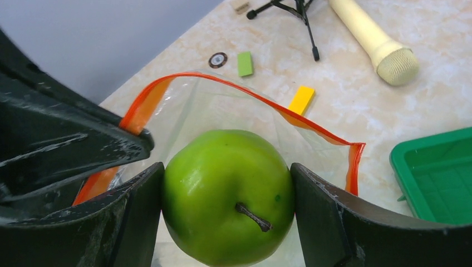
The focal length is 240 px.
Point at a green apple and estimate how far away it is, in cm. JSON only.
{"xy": [228, 200], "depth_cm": 11.3}
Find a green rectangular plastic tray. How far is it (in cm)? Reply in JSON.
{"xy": [431, 158], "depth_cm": 26.7}
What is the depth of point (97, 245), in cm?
6.8
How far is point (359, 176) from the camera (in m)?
0.308
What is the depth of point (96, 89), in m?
0.591
